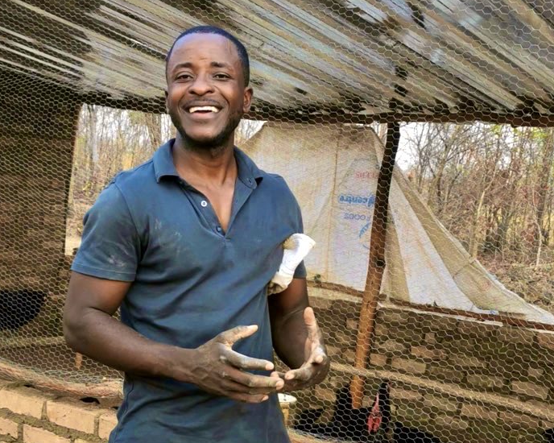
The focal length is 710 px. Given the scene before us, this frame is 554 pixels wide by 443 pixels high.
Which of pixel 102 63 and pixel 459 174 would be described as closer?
pixel 102 63

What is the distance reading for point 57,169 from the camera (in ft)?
21.2

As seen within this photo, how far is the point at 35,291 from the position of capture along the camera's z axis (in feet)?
20.2

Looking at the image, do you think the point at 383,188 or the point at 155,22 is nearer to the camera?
the point at 155,22

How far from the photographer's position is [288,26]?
351 cm

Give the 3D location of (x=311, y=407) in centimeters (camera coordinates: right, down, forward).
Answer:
(26, 142, 540)

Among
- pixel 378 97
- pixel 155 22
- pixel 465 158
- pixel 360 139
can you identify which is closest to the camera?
pixel 155 22

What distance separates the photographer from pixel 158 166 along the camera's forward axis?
5.01 ft

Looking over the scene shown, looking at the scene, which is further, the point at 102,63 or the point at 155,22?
the point at 102,63

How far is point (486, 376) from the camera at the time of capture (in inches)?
229

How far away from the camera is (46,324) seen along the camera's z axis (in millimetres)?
6372

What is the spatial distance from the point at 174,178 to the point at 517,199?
30.0ft

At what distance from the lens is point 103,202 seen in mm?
1446

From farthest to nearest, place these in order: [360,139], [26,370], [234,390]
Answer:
1. [360,139]
2. [26,370]
3. [234,390]

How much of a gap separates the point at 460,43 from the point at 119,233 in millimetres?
2489

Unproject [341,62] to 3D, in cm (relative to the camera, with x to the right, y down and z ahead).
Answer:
(35, -87, 397)

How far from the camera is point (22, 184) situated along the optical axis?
20.4 ft

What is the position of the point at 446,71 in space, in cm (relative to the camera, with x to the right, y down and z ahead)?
(91, -80, 390)

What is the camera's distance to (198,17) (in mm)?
3630

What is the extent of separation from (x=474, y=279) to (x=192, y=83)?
4641mm

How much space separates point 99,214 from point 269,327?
469 millimetres

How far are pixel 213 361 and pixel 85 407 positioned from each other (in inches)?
76.5

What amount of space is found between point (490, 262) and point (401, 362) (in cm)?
445
